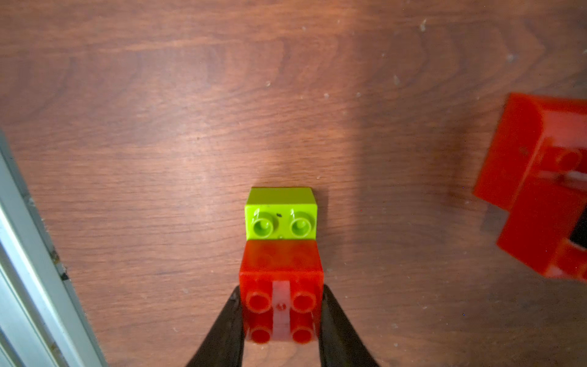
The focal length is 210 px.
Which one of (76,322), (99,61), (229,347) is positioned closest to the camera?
(229,347)

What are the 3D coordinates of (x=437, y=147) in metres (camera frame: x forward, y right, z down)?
(0.101, 0.076, -0.015)

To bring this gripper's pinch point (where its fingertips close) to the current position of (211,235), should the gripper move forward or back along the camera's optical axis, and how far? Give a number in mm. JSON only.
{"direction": "forward", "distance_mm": 21}

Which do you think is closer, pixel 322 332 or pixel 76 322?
pixel 322 332

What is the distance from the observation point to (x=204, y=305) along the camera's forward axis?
133 mm

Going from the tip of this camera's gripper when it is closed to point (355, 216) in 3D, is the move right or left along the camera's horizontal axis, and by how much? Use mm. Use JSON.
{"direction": "right", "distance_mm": 39}

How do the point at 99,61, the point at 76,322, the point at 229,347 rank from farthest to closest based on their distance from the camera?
the point at 76,322 > the point at 99,61 > the point at 229,347

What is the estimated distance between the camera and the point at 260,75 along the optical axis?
9.0 cm

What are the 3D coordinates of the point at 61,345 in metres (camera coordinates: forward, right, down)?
(0.141, -0.152, 0.106)

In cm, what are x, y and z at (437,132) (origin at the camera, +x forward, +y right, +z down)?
(9.9, 7.4, -2.1)

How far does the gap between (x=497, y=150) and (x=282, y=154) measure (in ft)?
0.328

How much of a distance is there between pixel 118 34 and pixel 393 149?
13.1cm

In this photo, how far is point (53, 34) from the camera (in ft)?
0.280

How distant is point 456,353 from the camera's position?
5.99 inches

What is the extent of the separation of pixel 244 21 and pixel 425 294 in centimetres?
17.4

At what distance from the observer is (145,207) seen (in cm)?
11.0

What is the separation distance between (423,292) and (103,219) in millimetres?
195

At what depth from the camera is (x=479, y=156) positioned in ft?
0.335

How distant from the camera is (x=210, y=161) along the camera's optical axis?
102 mm

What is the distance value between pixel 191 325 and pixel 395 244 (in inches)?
5.51

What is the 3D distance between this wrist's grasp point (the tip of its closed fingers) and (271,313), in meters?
0.012

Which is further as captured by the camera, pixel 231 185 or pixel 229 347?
pixel 231 185

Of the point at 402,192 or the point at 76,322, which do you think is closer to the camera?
the point at 402,192

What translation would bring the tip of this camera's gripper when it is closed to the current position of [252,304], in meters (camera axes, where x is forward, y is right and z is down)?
(-0.016, -0.012, -0.006)

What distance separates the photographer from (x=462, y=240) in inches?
4.68

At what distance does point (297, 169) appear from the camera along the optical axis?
0.103m

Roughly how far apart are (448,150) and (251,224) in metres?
0.102
